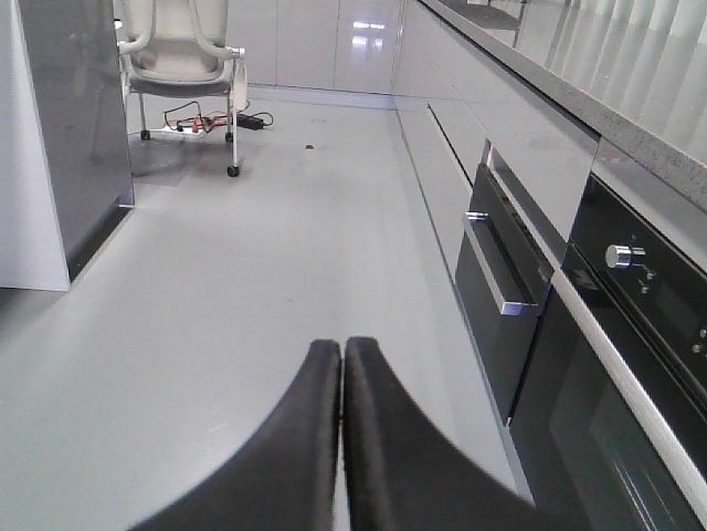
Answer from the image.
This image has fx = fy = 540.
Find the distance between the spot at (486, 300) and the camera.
approx. 138 cm
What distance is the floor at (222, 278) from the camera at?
approx. 181 cm
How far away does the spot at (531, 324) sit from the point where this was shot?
approx. 106 cm
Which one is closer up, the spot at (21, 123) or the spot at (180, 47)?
the spot at (21, 123)
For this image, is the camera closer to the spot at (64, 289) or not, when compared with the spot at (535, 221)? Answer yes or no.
no
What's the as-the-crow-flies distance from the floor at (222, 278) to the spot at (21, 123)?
approx. 72 cm
